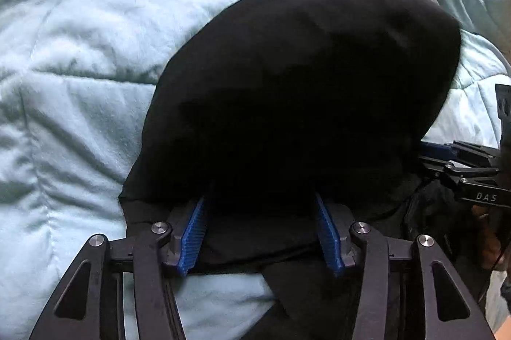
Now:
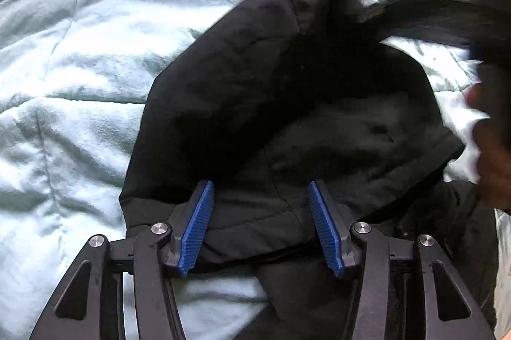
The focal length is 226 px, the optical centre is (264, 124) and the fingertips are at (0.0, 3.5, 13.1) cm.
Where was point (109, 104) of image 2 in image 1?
[104, 83]
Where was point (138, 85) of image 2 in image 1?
[138, 60]
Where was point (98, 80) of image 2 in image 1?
[93, 53]
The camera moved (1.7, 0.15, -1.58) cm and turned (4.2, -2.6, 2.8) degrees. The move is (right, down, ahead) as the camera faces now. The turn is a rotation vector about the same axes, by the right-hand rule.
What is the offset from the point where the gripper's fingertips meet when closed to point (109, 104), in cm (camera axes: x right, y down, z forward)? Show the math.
Same point in image 1: (104, 83)
Lens distortion: too large to triangulate
Depth by eye ≈ 12.4 cm
Right of the camera ≈ -10.3 cm
Down from the camera ≈ -1.3 cm
From the fingertips = (right, down, depth) − fingertips = (-10.3, -1.3, 12.4) − (0.0, 3.5, 13.1) = (-10.3, -4.8, -0.7) cm
Between the fingers? no
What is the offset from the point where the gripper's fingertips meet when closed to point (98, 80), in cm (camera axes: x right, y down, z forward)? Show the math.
Same point in image 1: (93, 53)
Lens distortion: significant, but it mostly cancels in the depth
With the camera's turn undone = (93, 53) rotated by (-4.2, 2.6, -2.8) degrees = (109, 80)
Disparity in x = 109 − 98 = 11 px
Pixels from centre = 109 − 264 = -155 px
Depth = (focal length × move right − pixels from centre × move ahead) / disparity = (226 × 1.7 − (-155) × (-1.58)) / 11 = (384.2 − 244.9) / 11 = 139.3 / 11 = 12.7 cm
Right of the camera ≈ -11.8 cm
Down from the camera ≈ -3.1 cm
From the fingertips = (right, down, depth) − fingertips = (-11.8, -3.1, 12.7) − (0.0, 3.5, 13.1) = (-11.8, -6.6, -0.4) cm
Between the fingers? no
